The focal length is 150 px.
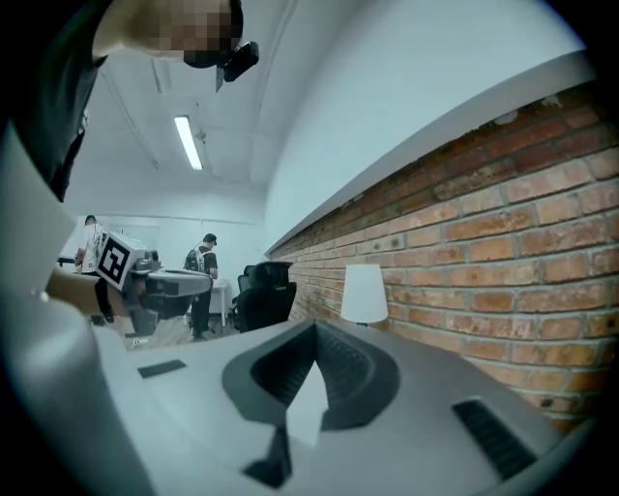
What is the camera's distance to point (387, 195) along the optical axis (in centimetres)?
53.1

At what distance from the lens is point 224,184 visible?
3082 mm

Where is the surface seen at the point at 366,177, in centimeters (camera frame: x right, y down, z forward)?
(17.2, -24.2, 49.3)

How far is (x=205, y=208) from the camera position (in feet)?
9.304

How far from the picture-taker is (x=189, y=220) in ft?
8.657

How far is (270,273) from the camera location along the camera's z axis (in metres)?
0.871

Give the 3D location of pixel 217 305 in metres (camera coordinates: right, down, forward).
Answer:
(-2.180, 1.314, 2.629)

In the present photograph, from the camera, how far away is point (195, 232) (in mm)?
2703

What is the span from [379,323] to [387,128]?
0.676 m

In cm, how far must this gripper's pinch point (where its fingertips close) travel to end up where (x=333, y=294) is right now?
76.4

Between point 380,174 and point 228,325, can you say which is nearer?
point 380,174

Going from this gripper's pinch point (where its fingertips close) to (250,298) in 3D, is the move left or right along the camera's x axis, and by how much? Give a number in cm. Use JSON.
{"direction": "left", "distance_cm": 37.3}

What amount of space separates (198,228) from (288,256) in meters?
2.582

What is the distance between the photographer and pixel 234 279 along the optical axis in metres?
3.001

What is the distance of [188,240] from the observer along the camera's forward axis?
2603mm

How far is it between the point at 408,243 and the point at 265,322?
93.3cm

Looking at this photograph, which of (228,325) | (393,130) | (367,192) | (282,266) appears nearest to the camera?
(393,130)

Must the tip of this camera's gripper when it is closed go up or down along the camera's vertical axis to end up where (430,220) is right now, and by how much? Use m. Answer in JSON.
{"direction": "up", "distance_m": 0.125}

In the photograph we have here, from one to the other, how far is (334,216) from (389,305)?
587mm

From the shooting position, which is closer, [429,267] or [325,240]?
[429,267]

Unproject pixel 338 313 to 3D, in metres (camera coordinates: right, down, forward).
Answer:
(0.106, 0.382, 0.761)

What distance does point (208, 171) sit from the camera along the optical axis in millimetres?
2696

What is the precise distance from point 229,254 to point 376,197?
11.082ft

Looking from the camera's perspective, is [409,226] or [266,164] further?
[266,164]

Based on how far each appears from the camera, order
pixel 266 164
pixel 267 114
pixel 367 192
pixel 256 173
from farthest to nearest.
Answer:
1. pixel 256 173
2. pixel 266 164
3. pixel 267 114
4. pixel 367 192

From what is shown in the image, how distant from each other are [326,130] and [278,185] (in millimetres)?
1417

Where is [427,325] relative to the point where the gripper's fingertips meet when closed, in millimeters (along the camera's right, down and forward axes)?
(332, 187, 237)
